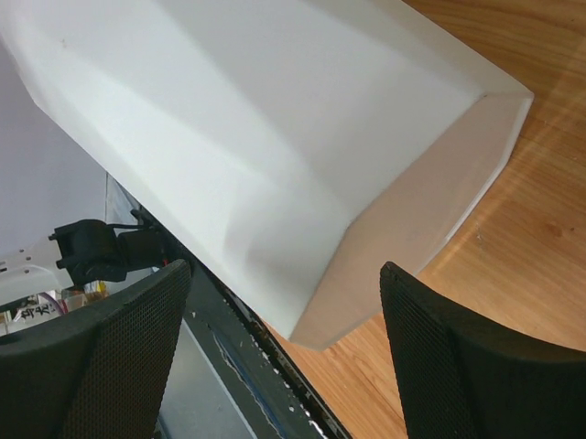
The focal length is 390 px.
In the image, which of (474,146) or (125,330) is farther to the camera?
(474,146)

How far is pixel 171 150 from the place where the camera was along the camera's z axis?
0.549ft

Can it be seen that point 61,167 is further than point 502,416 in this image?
Yes

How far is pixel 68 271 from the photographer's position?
1.722 feet

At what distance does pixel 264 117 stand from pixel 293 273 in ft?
0.189

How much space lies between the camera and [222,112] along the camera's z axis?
149 millimetres

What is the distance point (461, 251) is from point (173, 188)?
0.185 meters

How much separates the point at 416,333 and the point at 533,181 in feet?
0.530

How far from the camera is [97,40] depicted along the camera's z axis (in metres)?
0.182

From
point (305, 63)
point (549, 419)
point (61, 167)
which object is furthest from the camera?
point (61, 167)

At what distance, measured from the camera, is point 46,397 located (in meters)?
0.067

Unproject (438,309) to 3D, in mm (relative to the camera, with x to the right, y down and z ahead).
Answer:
(35, 22, 95)

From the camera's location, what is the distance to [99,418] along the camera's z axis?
0.276 feet

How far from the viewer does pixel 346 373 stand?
35.7cm

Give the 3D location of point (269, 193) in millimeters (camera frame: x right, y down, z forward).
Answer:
(-8, -9, 140)

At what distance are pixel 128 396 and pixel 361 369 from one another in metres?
0.278

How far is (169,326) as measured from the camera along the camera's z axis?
0.127m

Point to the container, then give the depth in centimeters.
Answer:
[263,119], 14.2 centimeters
